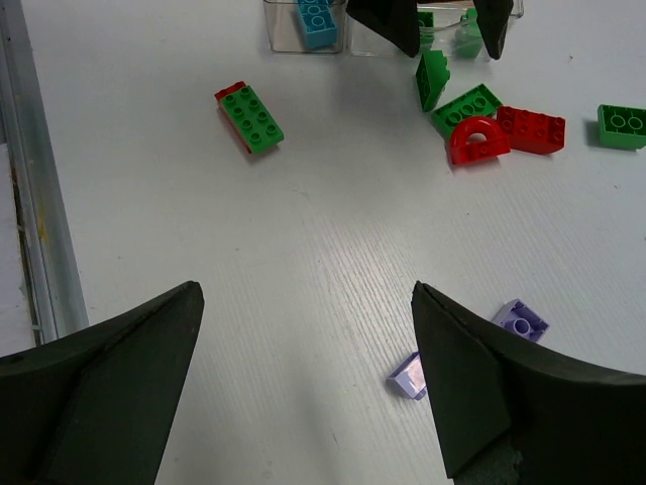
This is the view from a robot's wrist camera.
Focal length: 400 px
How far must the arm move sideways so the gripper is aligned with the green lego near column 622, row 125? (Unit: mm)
284 millimetres right
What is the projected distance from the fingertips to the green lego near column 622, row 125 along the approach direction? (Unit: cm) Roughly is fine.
About 24 centimetres
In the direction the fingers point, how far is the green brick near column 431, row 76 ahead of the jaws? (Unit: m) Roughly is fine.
About 0.28 metres
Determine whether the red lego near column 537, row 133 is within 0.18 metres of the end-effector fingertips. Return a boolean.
False
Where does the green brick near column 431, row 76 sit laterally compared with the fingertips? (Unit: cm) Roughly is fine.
11 centimetres right
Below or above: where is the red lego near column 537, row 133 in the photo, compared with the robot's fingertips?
Above
